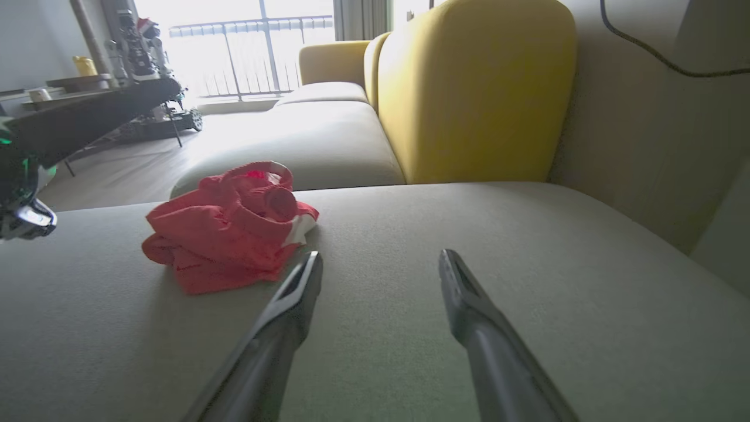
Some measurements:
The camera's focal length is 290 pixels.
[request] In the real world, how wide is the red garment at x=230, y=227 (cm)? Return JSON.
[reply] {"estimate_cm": 12.5}
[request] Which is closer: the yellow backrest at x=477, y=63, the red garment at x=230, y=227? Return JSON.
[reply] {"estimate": "red garment"}
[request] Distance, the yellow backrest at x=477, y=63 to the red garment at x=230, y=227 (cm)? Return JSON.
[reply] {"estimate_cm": 48.5}
